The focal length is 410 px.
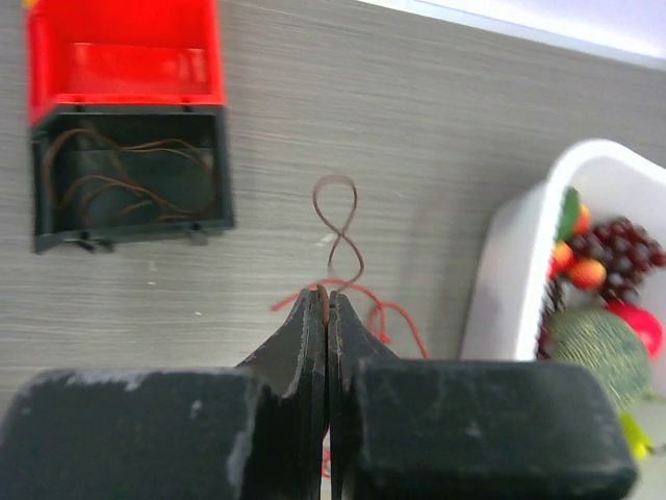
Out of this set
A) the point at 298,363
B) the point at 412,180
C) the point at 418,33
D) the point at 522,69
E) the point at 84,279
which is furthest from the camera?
the point at 522,69

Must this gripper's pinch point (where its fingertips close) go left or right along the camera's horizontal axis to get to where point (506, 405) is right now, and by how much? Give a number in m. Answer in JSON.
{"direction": "right", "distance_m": 0.017}

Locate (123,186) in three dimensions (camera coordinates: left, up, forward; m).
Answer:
(0.218, 0.067, 0.420)

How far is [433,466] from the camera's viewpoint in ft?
0.10

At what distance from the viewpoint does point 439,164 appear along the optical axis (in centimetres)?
52.7

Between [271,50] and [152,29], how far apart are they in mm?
133

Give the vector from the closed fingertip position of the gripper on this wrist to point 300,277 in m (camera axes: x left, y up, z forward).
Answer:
(0.034, -0.010, 0.305)

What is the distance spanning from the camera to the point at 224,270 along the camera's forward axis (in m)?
0.43

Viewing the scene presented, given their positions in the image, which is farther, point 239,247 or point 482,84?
point 482,84

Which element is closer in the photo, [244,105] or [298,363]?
[298,363]

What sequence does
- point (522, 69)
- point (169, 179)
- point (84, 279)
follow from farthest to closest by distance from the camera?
point (522, 69) → point (169, 179) → point (84, 279)

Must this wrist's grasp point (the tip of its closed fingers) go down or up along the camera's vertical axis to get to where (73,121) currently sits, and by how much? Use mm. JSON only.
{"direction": "up", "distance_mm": 134}

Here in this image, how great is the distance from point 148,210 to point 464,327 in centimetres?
38.5

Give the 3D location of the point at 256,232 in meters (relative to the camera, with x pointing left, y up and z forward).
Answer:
(0.085, 0.021, 0.450)

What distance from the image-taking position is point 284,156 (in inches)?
18.67

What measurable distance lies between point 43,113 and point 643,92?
0.83m

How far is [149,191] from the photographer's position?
426mm

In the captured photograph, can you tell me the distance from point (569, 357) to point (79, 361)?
484 millimetres

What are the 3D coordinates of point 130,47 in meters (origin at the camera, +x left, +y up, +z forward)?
(0.224, 0.225, 0.445)

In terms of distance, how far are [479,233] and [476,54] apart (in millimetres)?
262

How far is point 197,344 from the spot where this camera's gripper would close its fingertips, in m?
0.31

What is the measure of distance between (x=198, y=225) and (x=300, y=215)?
135 mm

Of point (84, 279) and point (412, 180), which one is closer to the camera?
point (84, 279)

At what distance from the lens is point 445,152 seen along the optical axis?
533mm

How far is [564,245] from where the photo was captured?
1.554 feet

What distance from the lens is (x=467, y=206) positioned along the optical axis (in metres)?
0.53

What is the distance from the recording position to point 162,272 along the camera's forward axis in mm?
418
